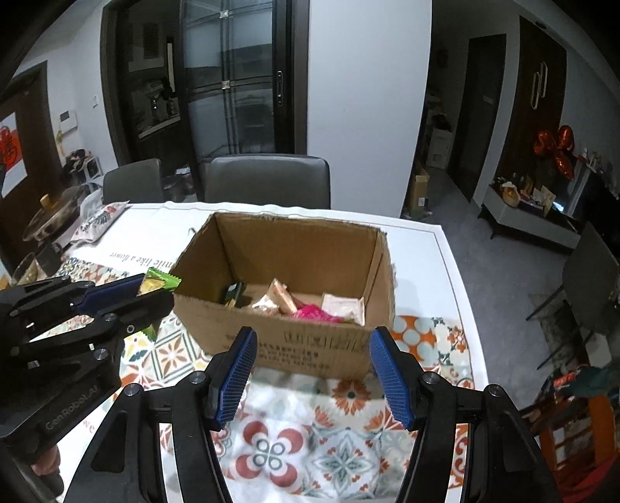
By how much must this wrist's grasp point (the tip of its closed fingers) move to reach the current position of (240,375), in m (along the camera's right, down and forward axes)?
(-0.033, 0.010, -0.037)

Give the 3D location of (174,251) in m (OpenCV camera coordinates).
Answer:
(-0.318, -0.034, 0.482)

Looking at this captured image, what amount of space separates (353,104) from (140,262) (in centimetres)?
115.2

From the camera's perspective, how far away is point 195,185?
60.98 inches

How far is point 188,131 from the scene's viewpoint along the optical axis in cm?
125.7

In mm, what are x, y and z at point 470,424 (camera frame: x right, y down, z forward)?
(59, 60, 61)

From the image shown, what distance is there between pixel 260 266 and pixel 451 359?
0.34 m

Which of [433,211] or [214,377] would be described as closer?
[214,377]

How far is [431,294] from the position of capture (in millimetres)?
410

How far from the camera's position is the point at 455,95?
2.24m

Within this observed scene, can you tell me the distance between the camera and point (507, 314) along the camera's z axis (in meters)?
1.20

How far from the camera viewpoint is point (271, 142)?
1310mm

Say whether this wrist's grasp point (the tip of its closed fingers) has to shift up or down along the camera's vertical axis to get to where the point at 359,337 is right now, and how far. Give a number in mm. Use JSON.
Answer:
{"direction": "down", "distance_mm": 24}

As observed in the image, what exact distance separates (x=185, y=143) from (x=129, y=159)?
653mm

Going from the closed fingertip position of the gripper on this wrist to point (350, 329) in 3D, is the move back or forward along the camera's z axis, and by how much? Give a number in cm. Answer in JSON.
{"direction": "forward", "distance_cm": 6.1}

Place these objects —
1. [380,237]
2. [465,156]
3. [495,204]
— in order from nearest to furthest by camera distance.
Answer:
[380,237], [495,204], [465,156]

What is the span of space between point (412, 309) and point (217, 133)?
1533 mm

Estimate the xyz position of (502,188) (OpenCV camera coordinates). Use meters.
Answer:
(1.682, -0.698, 1.557)

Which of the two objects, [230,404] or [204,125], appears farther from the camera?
[204,125]

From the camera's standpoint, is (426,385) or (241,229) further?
(241,229)

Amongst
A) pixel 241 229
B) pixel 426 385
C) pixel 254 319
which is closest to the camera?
pixel 426 385

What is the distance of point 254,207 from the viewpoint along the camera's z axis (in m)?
0.60

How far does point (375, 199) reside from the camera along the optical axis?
1373 mm

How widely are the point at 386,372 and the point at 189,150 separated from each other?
5.787 feet

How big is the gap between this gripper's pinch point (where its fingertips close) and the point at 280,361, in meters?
0.17

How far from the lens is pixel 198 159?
1436mm

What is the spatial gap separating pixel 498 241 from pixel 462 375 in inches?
84.66
